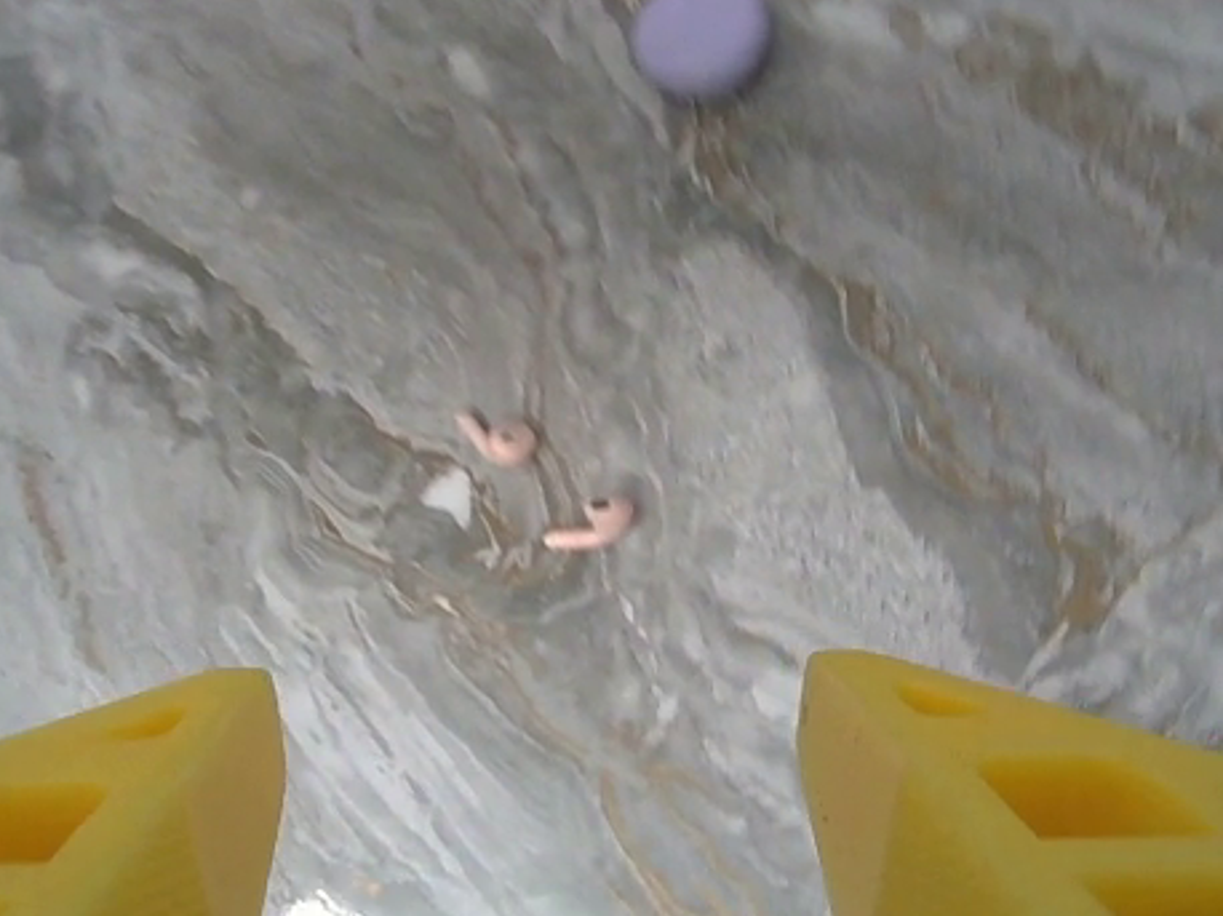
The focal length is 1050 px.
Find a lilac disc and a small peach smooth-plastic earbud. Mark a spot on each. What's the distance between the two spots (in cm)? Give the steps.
Lilac disc: at (703, 25), depth ~ 37.4 cm
Small peach smooth-plastic earbud: at (508, 444), depth ~ 35.5 cm
Gap across the image ~ 16.4 cm
Depth gap = 37.4 - 35.5 = 1.9 cm
Straight-line distance = sqrt(gap across the image**2 + depth gap**2) = sqrt(16.4**2 + 1.9**2) = 16.5 cm
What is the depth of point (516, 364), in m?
0.38
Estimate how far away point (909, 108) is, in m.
0.35
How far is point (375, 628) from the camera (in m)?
0.36
